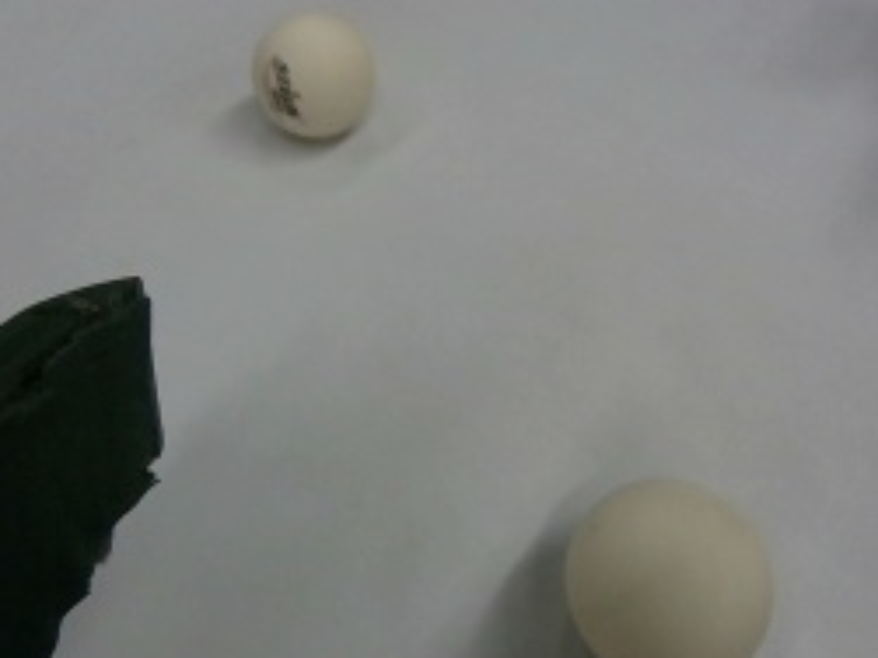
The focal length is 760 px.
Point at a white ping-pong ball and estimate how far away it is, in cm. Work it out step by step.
Position in the image: (666, 554)
Opposite edges: (597, 657), (738, 516)
Span in pixels = sqrt((738 - 597)^2 + (657 - 516)^2) = 199 px
Real span ≈ 3.9 cm
Depth = focal length * real span / span in pixels = 760 * 3.9 / 199 = 14.9 cm
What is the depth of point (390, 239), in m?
0.234
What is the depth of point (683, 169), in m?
0.266
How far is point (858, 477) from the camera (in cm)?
19.3
